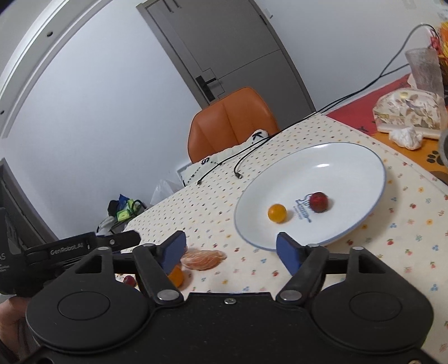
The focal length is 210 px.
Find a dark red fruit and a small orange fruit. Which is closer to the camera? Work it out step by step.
Dark red fruit: pixel (318, 200), depth ≈ 24.0 cm
Small orange fruit: pixel (277, 212), depth ≈ 26.9 cm
Compare the depths: 24.0 < 26.9
Closer: dark red fruit
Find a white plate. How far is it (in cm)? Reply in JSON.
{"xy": [344, 171], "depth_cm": 26.6}
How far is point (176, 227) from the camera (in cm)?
44.1
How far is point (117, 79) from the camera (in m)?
1.493
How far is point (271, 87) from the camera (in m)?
1.613
